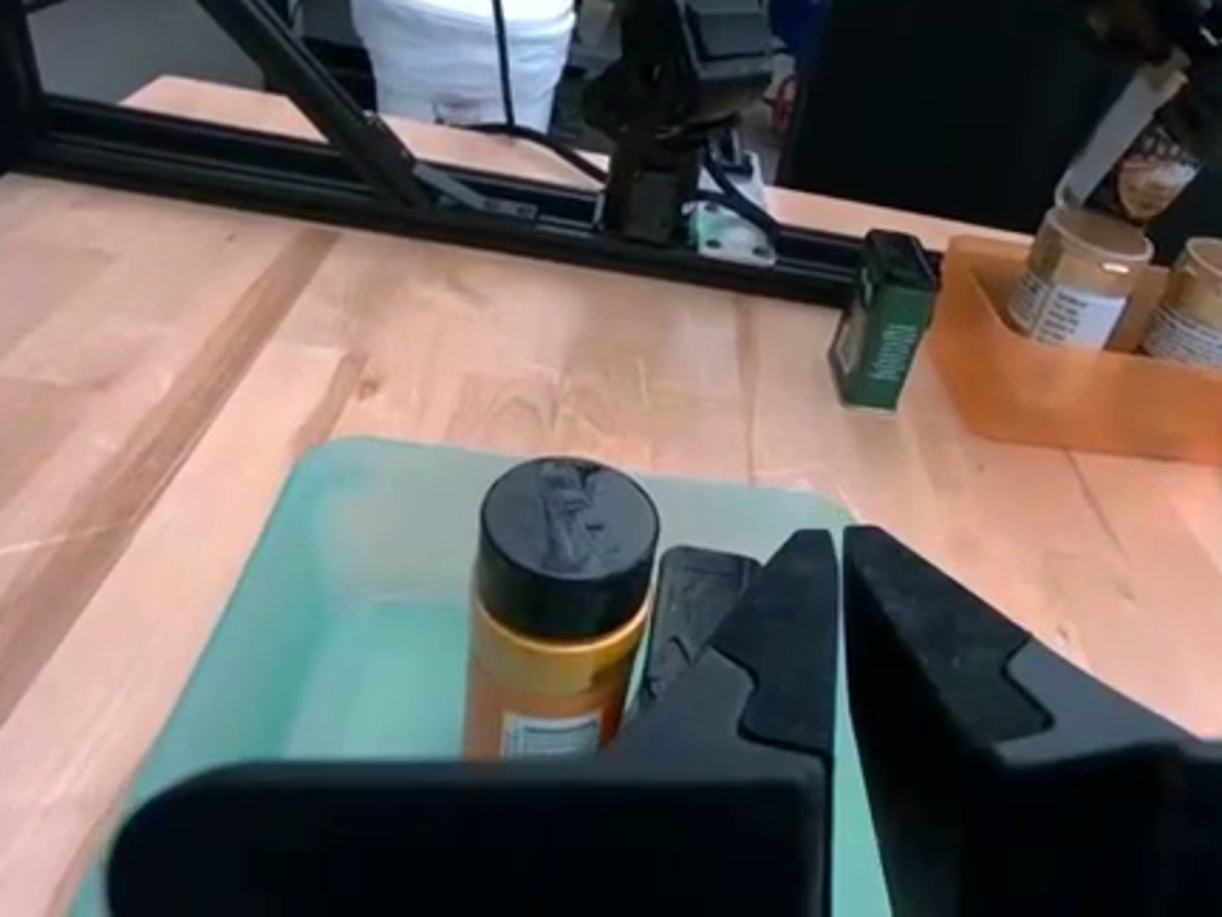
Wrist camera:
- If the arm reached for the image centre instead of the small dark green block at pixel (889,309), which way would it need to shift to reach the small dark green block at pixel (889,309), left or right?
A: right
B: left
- A
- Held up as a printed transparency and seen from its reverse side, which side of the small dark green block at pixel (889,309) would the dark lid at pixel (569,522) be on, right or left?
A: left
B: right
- B
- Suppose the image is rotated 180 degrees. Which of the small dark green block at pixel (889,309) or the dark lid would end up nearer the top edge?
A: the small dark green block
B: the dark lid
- B
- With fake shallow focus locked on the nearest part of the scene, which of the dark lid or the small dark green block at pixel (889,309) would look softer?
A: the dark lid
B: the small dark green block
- B
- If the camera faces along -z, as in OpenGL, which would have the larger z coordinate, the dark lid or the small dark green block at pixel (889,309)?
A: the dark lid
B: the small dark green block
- A
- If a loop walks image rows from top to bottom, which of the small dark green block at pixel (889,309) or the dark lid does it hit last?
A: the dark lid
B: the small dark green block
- A
